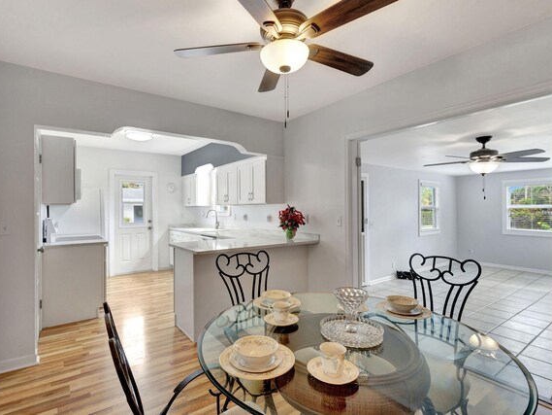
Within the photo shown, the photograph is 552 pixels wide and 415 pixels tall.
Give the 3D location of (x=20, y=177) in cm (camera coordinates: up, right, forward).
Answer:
(25, -213, 232)

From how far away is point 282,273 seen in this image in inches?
135

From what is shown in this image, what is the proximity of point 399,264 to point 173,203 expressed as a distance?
5181mm

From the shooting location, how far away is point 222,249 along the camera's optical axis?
2.73m

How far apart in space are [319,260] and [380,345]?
220 cm

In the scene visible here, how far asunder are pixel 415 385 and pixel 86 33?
2.74 metres

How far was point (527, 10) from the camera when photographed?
1795 millimetres

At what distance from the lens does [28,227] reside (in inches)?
92.1

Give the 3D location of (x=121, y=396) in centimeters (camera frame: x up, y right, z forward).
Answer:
(-133, -109, 199)

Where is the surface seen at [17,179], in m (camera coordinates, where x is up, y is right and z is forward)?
(0.23, -2.15, 2.31)

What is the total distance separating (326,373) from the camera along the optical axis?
102 cm

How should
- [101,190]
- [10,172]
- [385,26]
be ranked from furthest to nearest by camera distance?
1. [101,190]
2. [10,172]
3. [385,26]

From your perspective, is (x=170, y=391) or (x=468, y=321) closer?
(x=170, y=391)

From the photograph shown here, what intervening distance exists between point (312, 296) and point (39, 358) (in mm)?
2464

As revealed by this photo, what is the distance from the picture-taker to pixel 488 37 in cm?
207

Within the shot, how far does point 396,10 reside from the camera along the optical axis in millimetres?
1766

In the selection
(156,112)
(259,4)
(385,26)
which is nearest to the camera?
(259,4)

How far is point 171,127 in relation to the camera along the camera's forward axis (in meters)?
3.05

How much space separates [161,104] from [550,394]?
13.5 feet

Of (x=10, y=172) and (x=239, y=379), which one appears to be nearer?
(x=239, y=379)

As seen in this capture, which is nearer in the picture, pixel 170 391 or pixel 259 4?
pixel 259 4

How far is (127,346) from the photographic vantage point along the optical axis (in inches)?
106

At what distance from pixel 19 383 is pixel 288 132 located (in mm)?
3661
